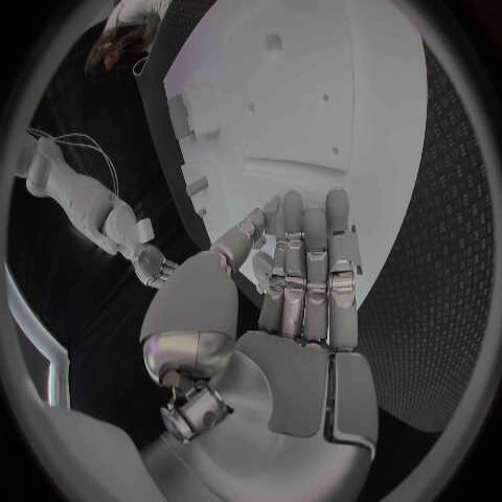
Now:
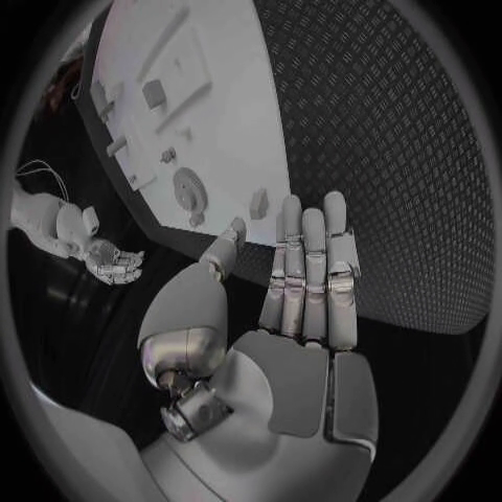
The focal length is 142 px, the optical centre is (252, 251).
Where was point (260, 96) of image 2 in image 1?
[362, 283]
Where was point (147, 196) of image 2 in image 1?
[211, 228]
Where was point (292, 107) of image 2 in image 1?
[376, 299]
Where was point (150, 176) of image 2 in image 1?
[224, 226]
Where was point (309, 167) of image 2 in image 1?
[365, 325]
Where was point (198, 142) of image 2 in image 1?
hidden
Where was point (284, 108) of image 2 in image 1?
[371, 296]
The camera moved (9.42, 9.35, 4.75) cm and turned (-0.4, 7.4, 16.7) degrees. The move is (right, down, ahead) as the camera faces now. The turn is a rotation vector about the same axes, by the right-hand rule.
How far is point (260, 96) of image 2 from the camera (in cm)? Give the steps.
In image 1: (362, 283)
Lens distortion: too large to triangulate
Depth by eye: about 8.8 cm
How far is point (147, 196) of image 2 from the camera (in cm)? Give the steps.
In image 1: (211, 228)
Lens distortion: too large to triangulate
Depth by eye: about 27.0 cm
